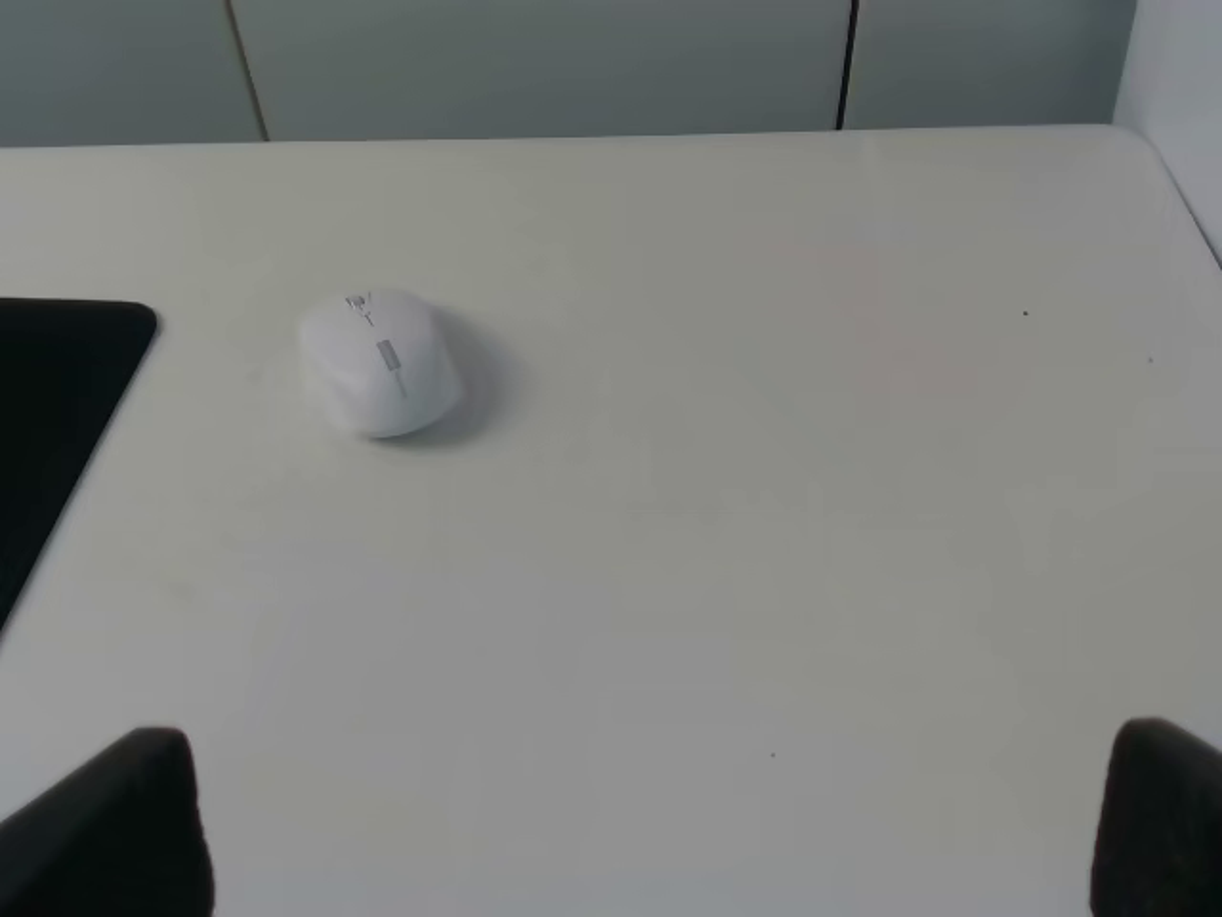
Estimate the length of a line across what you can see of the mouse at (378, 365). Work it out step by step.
Physical size: about 6.5 cm
Edge pixels: (351, 294), (405, 433)
Size in pixels = sqrt((405 - 351)^2 + (433 - 294)^2) = 149 px
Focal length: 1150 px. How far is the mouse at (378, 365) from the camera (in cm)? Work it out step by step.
Distance = focal length * physical size / size in pixels = 1150 * 6.5 / 149 = 50.2 cm
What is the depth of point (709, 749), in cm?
38.2
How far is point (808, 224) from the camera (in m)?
0.576
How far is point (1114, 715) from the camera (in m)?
0.387
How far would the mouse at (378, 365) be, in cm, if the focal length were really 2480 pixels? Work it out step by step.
Distance = focal length * physical size / size in pixels = 2480 * 6.5 / 149 = 108.2 cm
